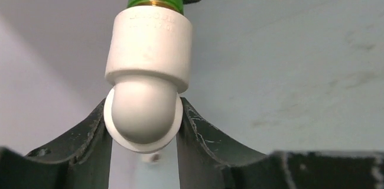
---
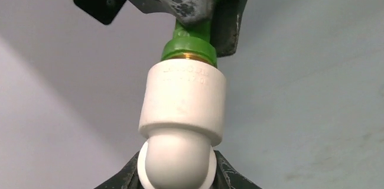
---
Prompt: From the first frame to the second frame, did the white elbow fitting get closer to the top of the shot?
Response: no

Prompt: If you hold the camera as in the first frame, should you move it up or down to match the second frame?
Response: up

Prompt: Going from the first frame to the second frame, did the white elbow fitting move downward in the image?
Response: yes

